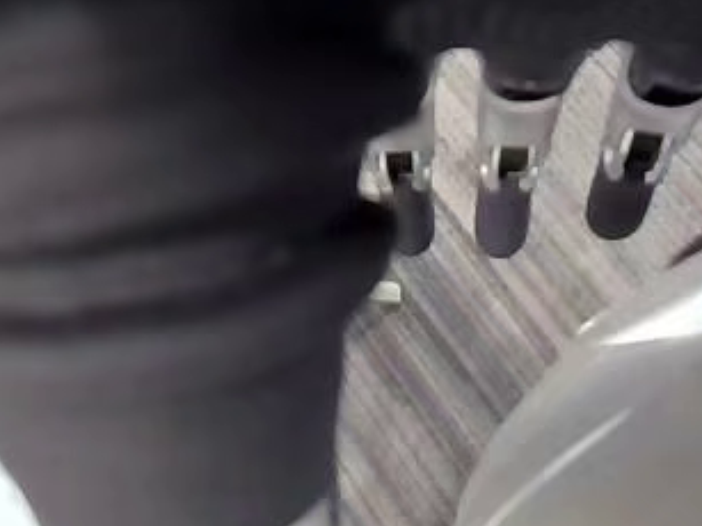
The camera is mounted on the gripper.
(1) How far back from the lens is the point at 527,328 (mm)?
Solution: 607 mm
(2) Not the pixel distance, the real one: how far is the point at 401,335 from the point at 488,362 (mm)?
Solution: 95 mm
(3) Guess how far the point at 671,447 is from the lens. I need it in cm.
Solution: 8.4 cm
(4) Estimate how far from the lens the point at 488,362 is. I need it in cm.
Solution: 62.5 cm
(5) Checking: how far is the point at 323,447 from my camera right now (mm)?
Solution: 65 mm
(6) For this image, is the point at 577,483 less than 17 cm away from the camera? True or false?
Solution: true
